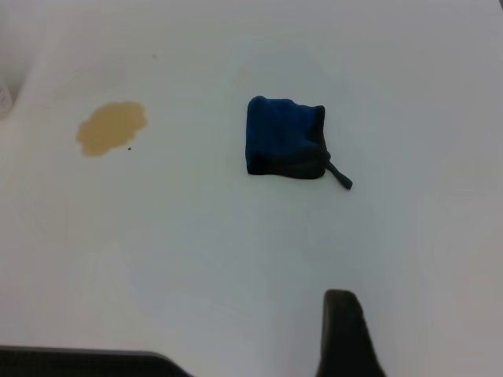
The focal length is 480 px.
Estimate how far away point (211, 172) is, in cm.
57.4
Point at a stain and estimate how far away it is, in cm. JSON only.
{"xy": [111, 127], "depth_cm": 61.6}
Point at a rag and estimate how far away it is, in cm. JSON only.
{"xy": [284, 146], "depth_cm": 57.0}
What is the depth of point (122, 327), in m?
0.475
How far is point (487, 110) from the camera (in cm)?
61.4
